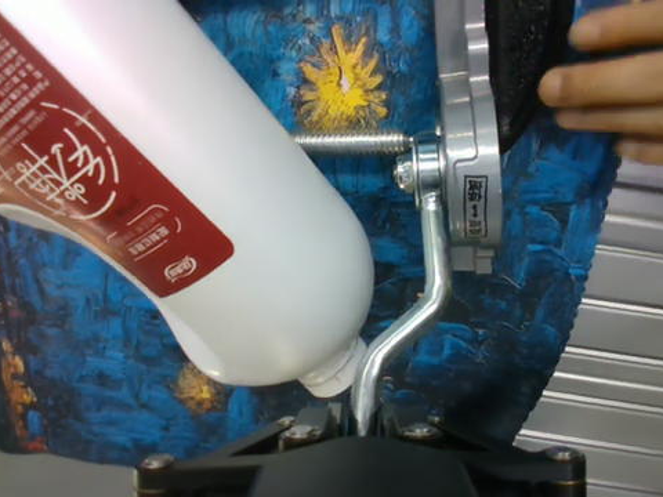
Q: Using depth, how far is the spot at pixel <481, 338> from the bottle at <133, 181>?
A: 24.4cm or so.
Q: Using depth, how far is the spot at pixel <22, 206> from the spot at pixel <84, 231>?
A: 2.8cm or so.
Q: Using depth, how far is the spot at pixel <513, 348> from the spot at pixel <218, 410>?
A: 21.2cm or so.
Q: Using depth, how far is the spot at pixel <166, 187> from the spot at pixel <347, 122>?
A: 12.4cm or so.
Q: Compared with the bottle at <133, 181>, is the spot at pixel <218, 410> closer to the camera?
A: nope
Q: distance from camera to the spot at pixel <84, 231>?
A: 24.6cm or so.
